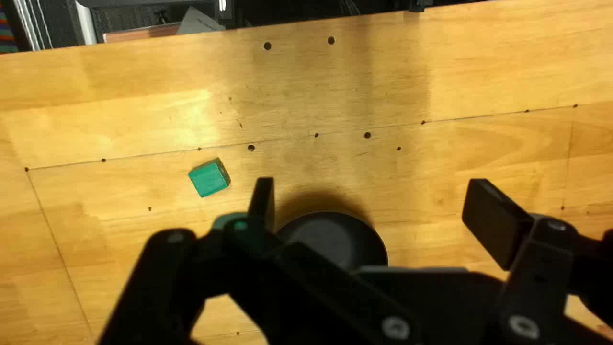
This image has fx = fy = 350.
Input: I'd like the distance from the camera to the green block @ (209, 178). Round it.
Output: 47 cm
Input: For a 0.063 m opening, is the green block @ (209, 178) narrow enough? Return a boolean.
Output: true
